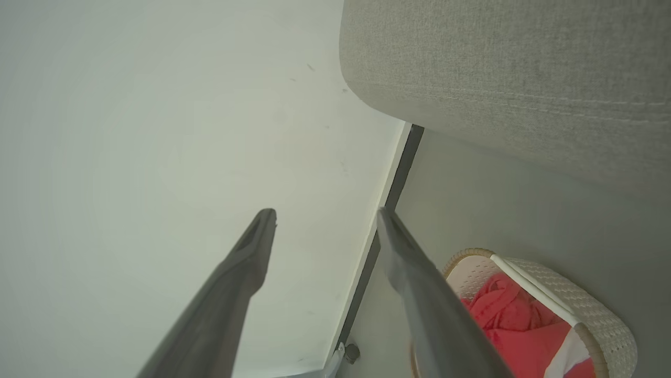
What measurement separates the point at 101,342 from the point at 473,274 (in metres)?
1.076

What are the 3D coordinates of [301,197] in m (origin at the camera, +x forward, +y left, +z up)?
(0.717, 0.095, 0.030)

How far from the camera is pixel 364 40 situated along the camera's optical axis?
0.315m

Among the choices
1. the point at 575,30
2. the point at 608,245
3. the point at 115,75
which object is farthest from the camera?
the point at 115,75

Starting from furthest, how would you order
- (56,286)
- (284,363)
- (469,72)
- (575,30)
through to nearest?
(284,363)
(56,286)
(469,72)
(575,30)

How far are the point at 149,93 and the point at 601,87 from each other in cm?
67.2

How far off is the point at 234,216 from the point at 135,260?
290 millimetres

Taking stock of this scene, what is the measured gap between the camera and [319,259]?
0.840 m

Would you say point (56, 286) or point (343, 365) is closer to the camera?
point (56, 286)

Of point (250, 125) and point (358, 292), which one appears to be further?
point (358, 292)

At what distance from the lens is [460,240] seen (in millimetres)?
585

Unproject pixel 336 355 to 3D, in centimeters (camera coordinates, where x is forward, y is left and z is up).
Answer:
(98.7, -0.4, -57.7)

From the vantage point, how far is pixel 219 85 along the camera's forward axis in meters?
0.542

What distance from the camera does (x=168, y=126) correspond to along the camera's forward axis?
552 millimetres

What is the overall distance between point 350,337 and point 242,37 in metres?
1.052

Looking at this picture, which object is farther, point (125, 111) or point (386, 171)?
point (386, 171)

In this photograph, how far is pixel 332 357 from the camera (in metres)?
0.998

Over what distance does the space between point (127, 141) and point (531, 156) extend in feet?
2.322

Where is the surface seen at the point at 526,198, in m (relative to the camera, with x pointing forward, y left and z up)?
(0.451, -0.345, 0.018)

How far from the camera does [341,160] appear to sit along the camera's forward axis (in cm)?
69.6

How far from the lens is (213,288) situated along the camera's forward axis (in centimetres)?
7.1

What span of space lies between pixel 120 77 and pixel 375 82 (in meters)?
0.514

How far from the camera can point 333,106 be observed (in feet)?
2.043
